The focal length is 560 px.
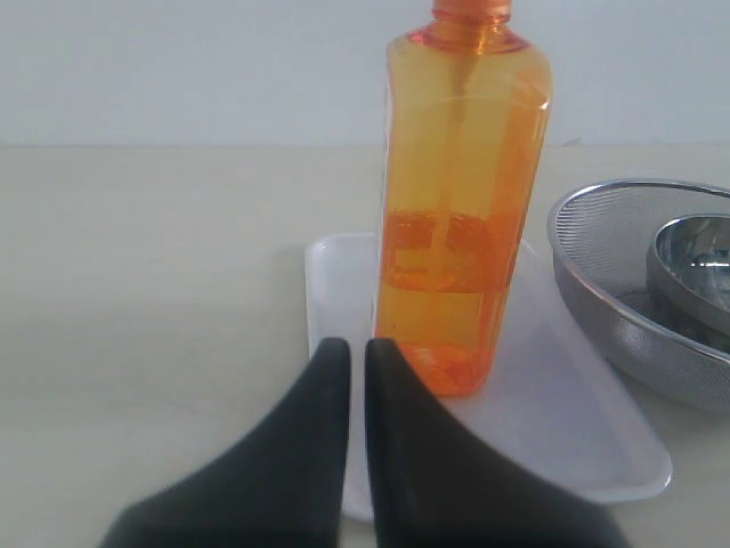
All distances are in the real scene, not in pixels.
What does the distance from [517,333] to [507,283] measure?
10.7cm

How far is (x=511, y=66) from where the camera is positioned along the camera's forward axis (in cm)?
24.6

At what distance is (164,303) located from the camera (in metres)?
0.41

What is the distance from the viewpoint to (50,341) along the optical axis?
1.216 ft

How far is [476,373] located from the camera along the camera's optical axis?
1.110 feet

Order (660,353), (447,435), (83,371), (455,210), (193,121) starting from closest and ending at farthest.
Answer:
(447,435), (455,210), (660,353), (83,371), (193,121)

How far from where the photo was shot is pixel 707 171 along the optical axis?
64.8cm

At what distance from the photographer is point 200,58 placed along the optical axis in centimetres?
58.5

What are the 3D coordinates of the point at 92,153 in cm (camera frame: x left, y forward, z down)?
(29.1, 61.1, -10.2)

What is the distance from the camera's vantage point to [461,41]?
0.822 feet

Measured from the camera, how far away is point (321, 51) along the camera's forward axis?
59.5 cm

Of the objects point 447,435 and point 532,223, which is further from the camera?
point 532,223

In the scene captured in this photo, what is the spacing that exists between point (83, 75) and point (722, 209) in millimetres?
597

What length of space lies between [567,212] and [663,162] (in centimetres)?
33.4

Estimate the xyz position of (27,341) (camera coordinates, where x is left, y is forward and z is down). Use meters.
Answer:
(0.218, 0.369, 0.061)

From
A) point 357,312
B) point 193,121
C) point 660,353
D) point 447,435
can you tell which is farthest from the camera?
point 193,121

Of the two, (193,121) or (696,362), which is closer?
(696,362)

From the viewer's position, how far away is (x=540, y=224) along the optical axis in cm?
53.8

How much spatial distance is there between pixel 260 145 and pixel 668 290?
45.1cm

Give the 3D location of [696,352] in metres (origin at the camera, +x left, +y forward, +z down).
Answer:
(-0.168, 0.286, 0.052)

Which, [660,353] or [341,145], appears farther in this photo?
[341,145]

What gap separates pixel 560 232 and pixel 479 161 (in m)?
0.17

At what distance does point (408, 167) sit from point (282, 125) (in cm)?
40.4
